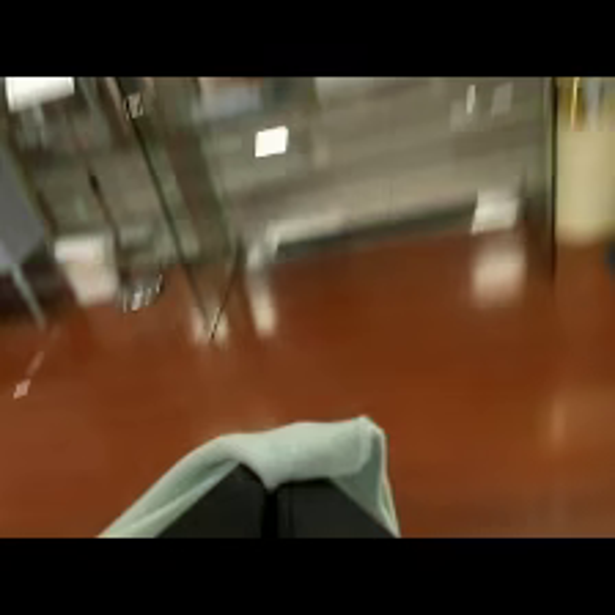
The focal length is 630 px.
**Distance of the spot at 317,481 from the lens? I need it in inches. A rough figure will do. Leave out the unit.**
6

